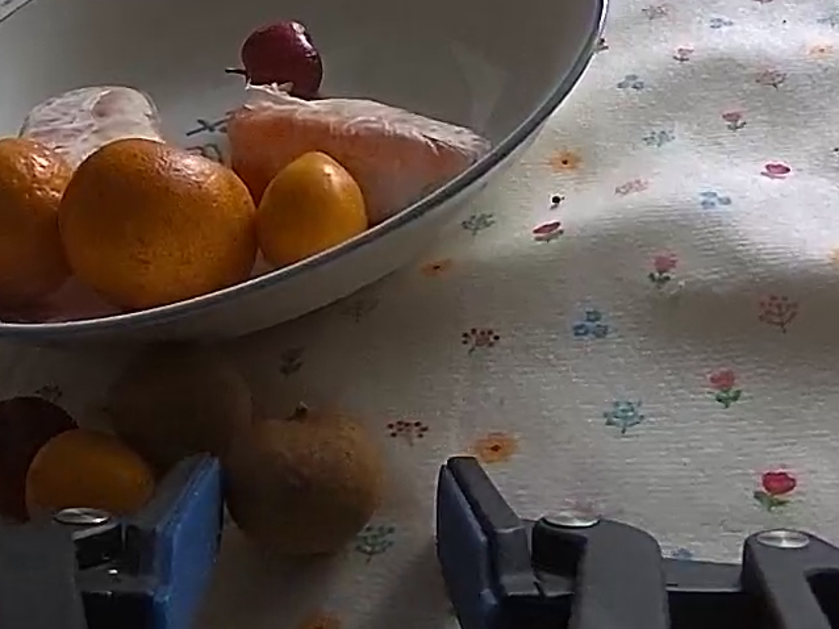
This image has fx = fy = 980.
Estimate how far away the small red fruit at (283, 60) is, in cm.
28.2
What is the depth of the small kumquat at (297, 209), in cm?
20.5
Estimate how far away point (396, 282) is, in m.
0.21
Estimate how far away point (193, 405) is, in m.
0.18
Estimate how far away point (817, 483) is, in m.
0.15
